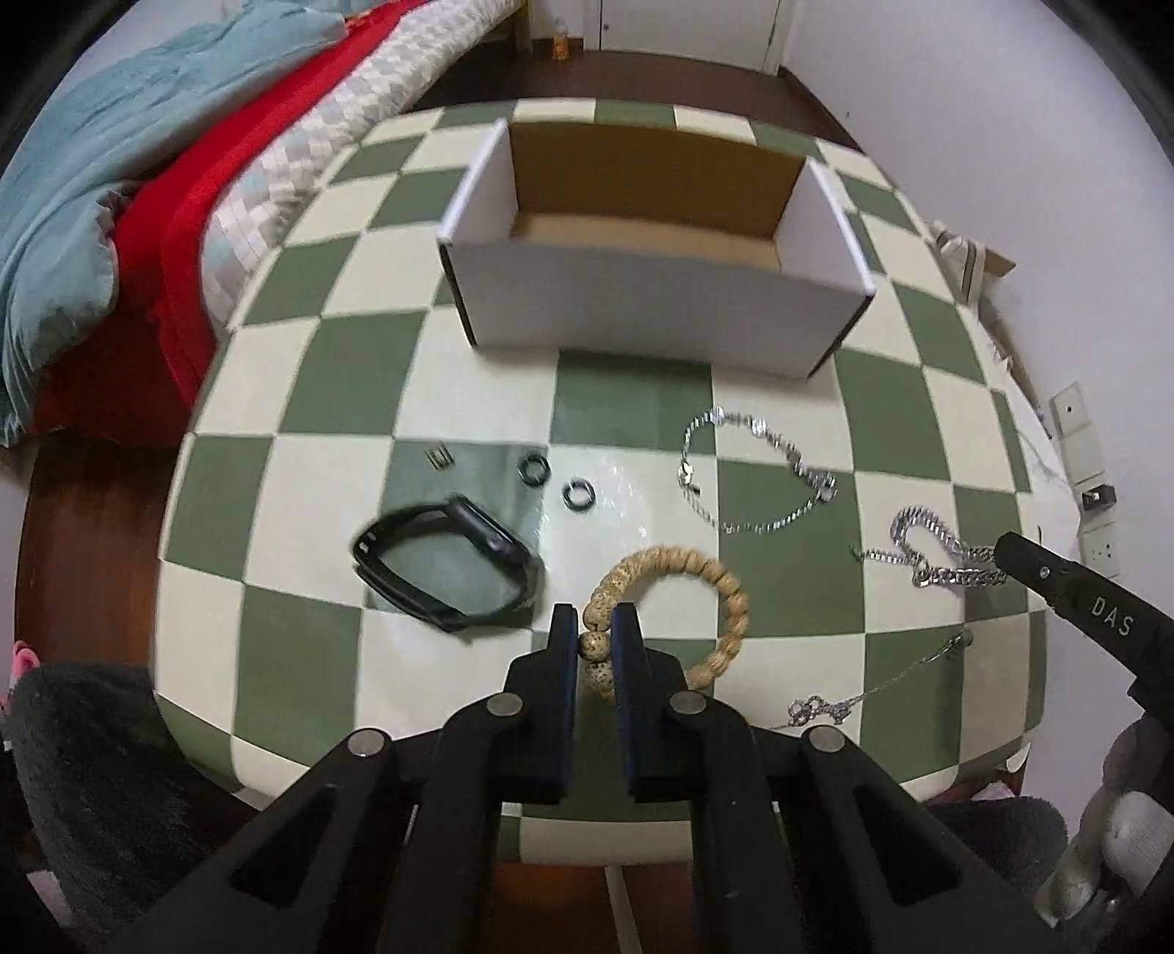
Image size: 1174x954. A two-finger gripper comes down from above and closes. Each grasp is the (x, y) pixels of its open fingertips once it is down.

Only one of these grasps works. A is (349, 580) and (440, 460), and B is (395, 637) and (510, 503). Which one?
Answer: B

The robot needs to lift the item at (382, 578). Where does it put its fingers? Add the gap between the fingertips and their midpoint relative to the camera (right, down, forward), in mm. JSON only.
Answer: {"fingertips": [[394, 636], [501, 494]], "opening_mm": 75, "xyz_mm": [-58, 28, 174]}

